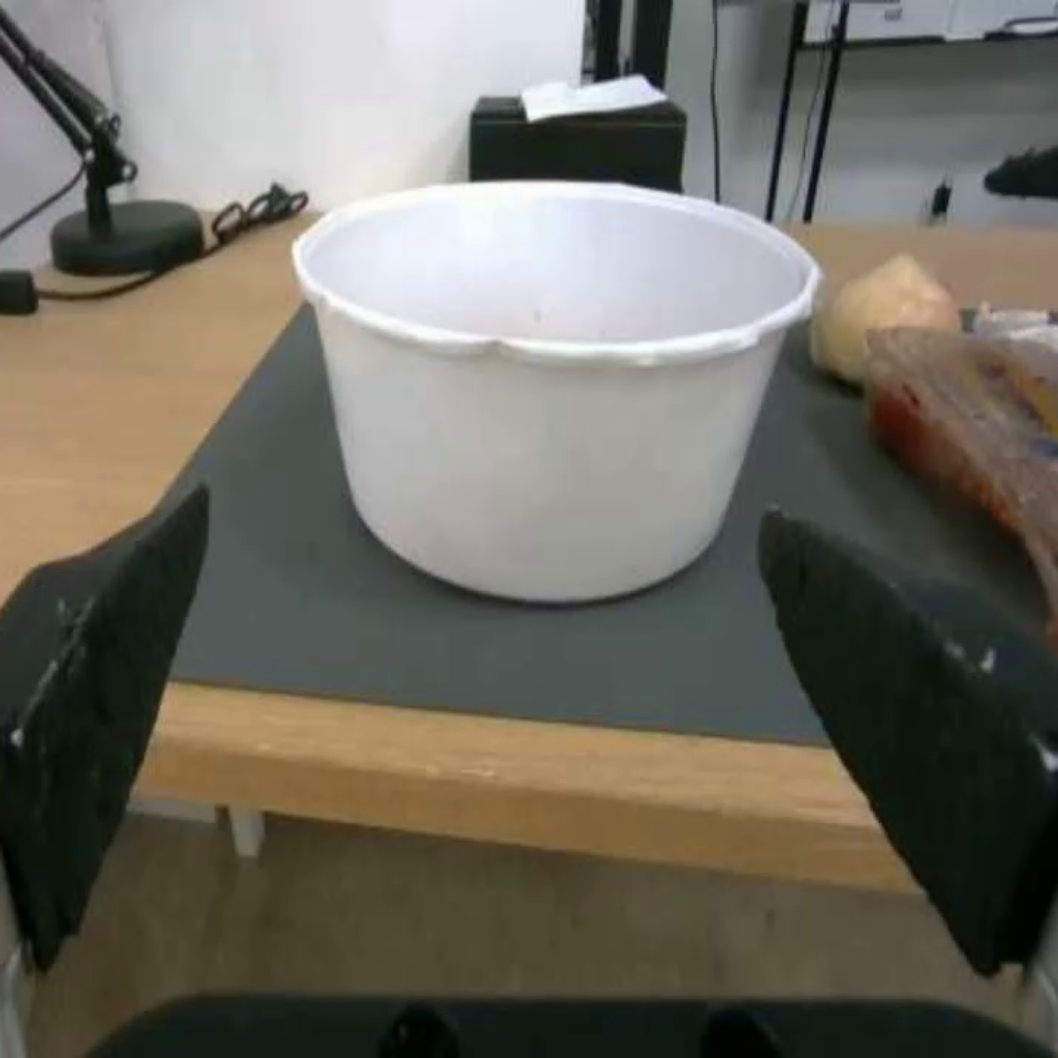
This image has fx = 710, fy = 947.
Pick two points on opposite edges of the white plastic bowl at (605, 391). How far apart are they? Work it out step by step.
Real span ≈ 16.7 cm
Edges: (332, 391), (763, 391)
Span in the image = 763 − 332 = 431 px
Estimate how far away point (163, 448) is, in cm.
39.4
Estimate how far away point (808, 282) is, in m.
0.27
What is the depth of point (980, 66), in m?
2.47
